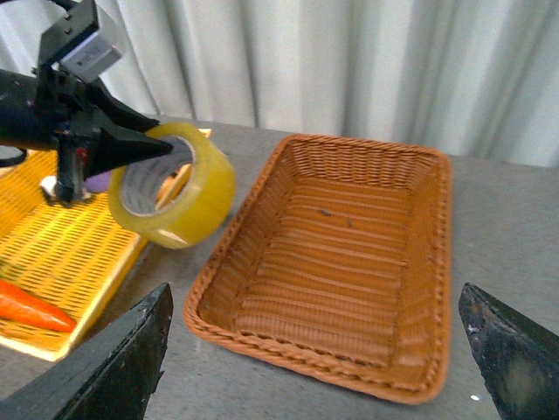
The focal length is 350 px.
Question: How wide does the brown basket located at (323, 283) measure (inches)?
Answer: Probably around 9.6 in.

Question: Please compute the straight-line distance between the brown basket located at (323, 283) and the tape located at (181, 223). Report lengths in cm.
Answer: They're about 19.2 cm apart.

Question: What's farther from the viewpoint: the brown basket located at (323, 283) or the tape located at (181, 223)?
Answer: That would be the brown basket.

